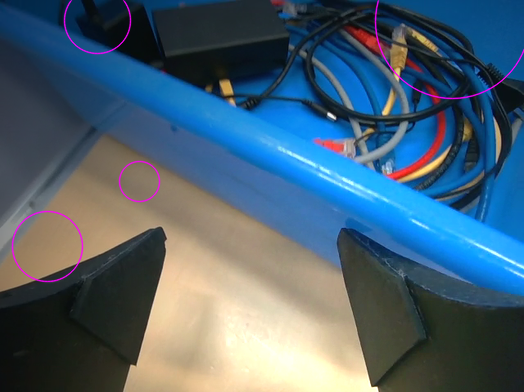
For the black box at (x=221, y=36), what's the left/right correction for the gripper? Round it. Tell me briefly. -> It comes to 3 centimeters left.
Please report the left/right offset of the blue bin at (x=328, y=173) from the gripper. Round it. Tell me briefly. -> 3 centimeters right or so.
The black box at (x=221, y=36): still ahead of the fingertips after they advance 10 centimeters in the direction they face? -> Yes
